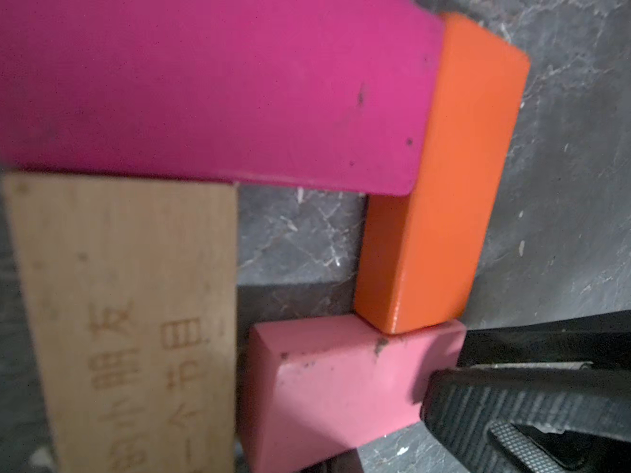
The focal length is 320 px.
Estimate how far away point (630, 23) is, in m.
0.115
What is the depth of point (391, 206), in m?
0.067
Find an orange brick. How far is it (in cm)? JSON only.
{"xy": [423, 229], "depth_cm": 6.7}
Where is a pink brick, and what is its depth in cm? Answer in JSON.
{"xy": [334, 384], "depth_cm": 6.7}
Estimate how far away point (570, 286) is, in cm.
16.5
